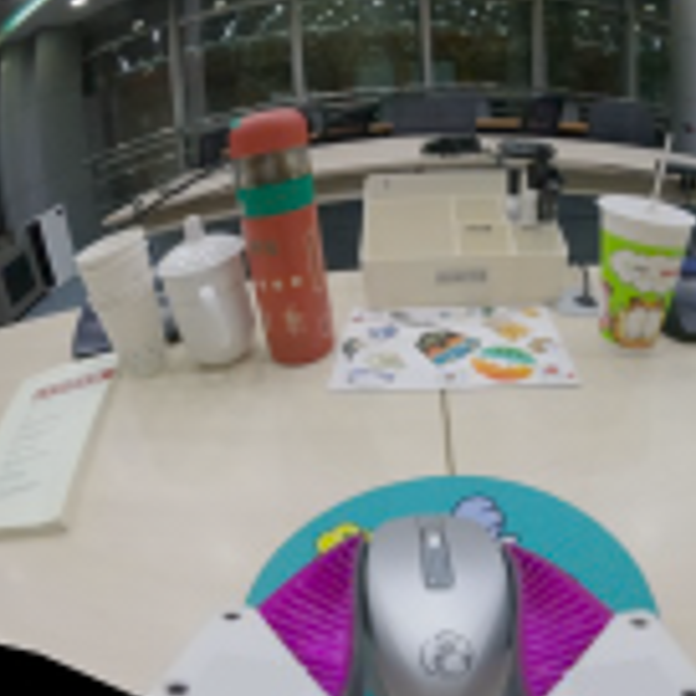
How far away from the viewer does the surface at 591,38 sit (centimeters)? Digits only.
363.8
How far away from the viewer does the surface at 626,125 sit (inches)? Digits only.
94.5
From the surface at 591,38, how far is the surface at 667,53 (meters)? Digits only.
1.015
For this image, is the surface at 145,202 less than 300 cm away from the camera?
Yes
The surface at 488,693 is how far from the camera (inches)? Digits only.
4.0
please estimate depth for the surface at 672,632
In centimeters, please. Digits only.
14.7
